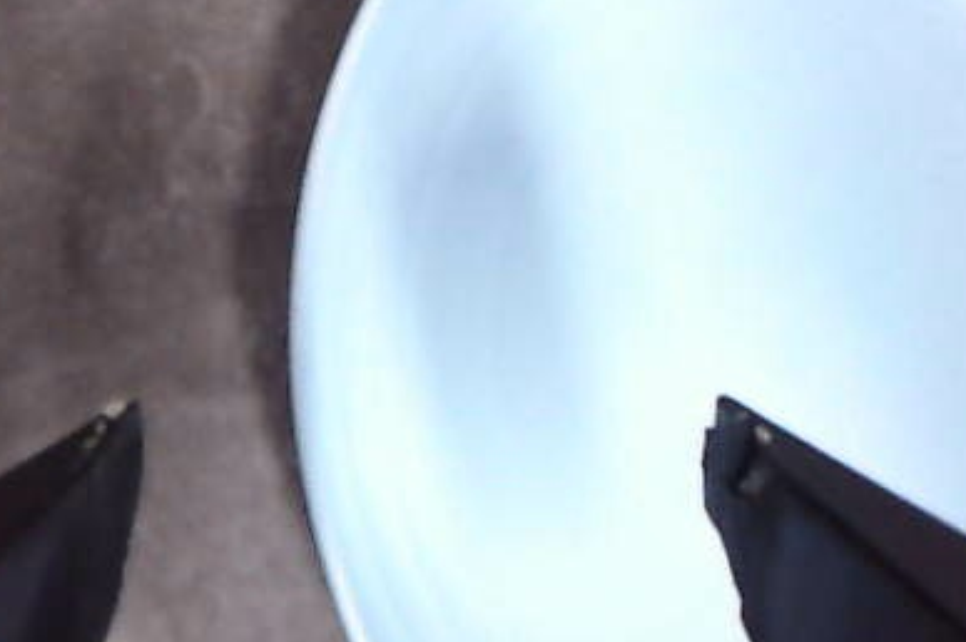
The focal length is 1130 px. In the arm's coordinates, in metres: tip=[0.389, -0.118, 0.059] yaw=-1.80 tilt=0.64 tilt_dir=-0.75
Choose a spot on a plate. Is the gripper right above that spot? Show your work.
Plate: at (768, 83)
Spot straight below the gripper: (331, 437)
Gap right in the image ≈ 0.086 m
Gap up in the image ≈ 0.066 m
Image right, in the arm's axes = (cos(yaw), sin(yaw)) = (cos(-1.80), sin(-1.80)) = (-0.227, -0.974)
Image up, in the arm's axes = (-sin(yaw), cos(yaw)) = (0.974, -0.227)
Move = gap right * image right + gap up * image up = 0.086 * (-0.227, -0.974) + 0.066 * (0.974, -0.227) = (0.045, -0.099) m
New position = tip + move = (0.389, -0.118) + (0.045, -0.099) = (0.434, -0.217) m
Length of the move = sqrt(0.045^2 + (-0.099)^2) = 0.109 m
Lined up (within 0.02 m)? 0.109 >= 0.02, so no
